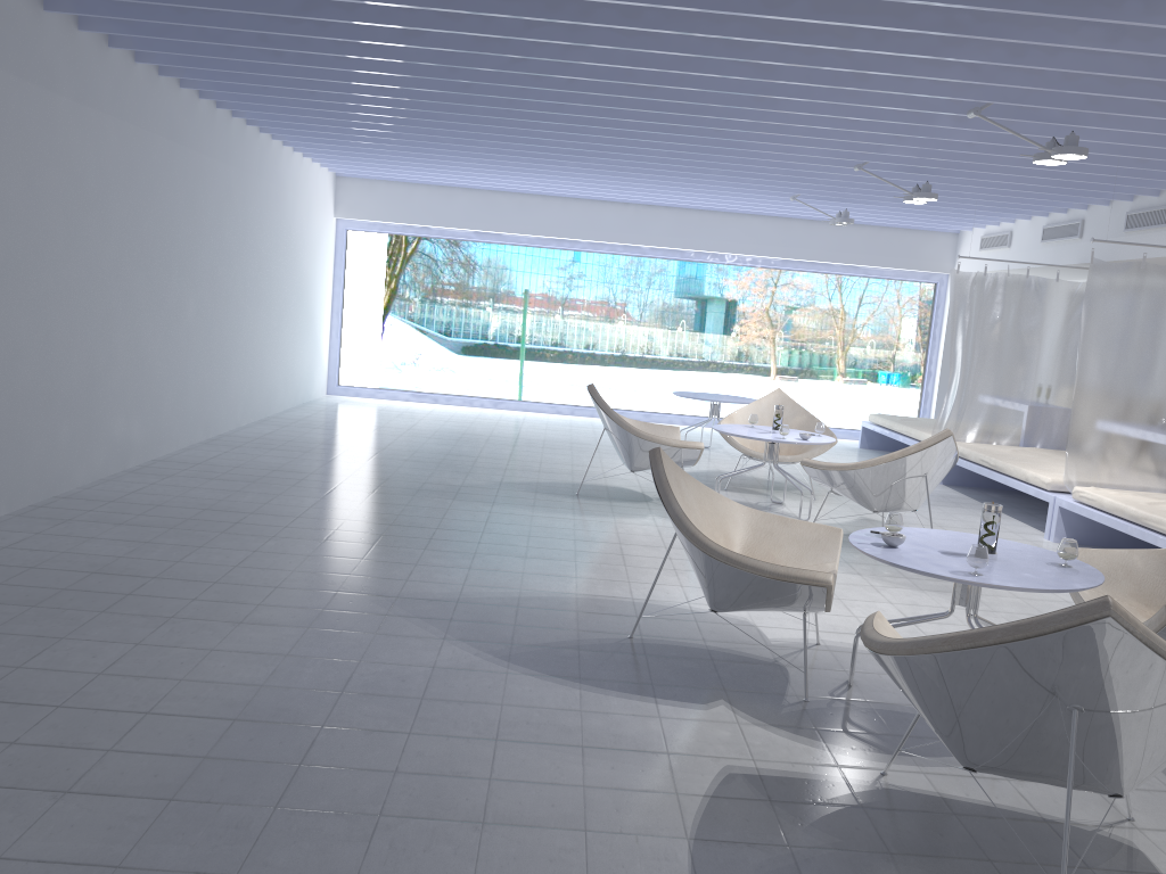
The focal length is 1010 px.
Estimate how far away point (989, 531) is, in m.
3.40
